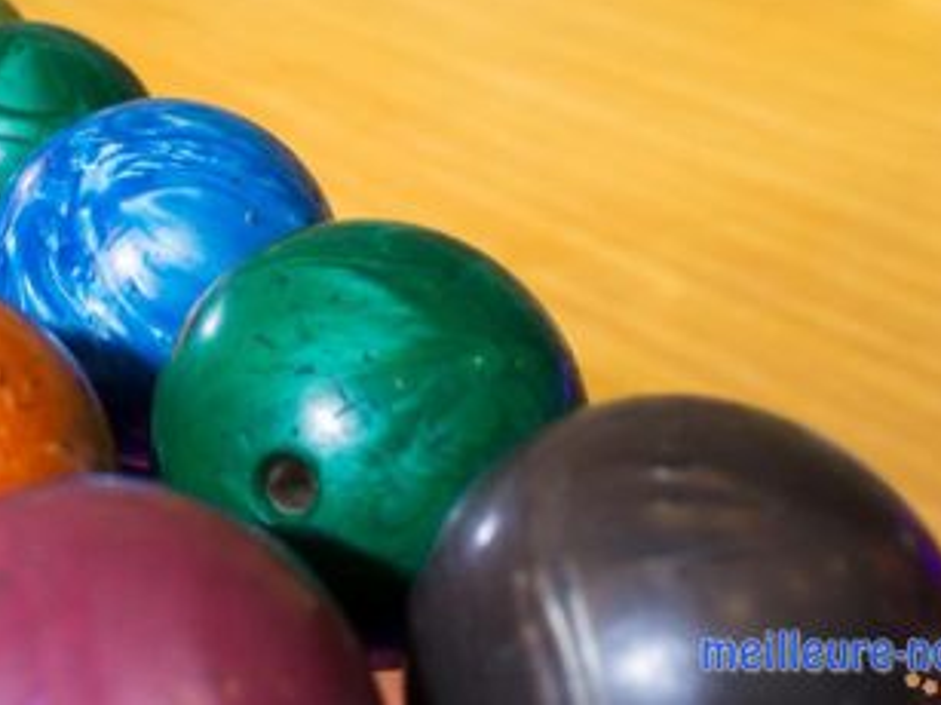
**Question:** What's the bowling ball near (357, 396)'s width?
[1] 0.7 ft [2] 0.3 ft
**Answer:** 1

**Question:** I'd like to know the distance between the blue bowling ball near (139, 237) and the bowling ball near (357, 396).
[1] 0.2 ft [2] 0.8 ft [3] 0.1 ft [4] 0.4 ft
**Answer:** 2

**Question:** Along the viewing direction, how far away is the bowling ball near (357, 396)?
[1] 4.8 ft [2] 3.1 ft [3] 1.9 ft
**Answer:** 1

